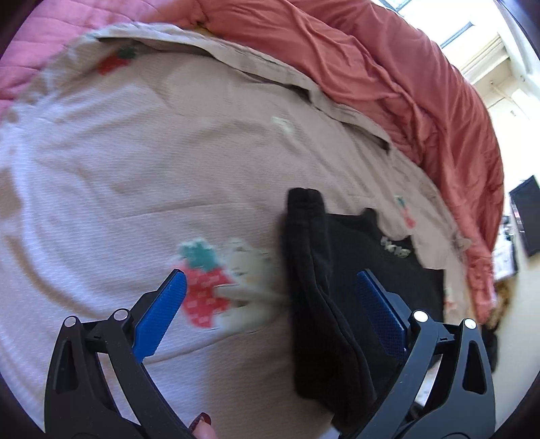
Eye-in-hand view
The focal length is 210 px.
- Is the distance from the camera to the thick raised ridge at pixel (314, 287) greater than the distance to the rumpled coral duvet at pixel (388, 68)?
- nope
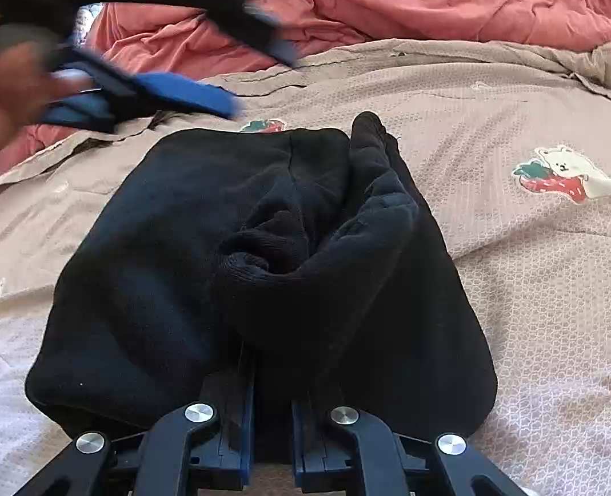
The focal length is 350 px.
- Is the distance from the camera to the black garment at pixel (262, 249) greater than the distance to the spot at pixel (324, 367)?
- yep
